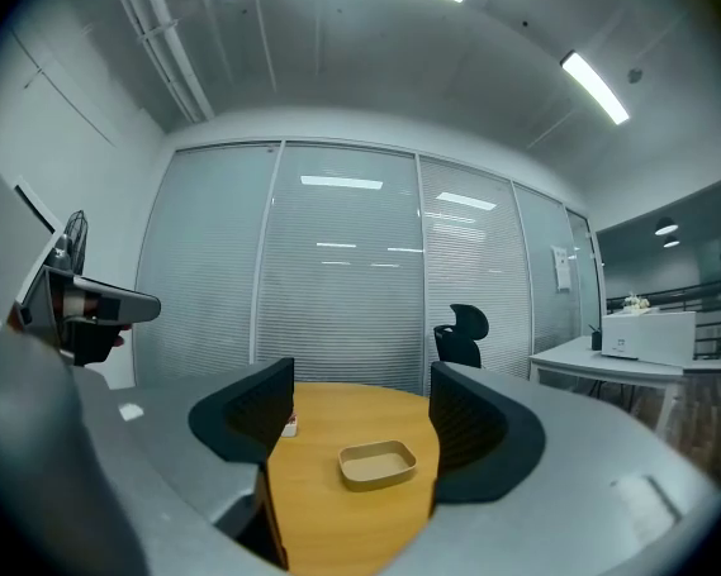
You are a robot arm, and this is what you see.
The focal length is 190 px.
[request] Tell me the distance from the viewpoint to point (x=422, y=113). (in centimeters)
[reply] 136.8 cm.
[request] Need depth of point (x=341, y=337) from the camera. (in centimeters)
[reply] 112.3 cm from the camera.
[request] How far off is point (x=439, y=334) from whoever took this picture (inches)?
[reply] Point (x=439, y=334) sits about 37.2 in away.
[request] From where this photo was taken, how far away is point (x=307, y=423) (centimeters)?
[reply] Roughly 54.3 cm from the viewpoint.
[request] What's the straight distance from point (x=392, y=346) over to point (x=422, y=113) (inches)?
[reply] Looks like 82.2 in.
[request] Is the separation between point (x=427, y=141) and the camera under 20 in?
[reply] nope
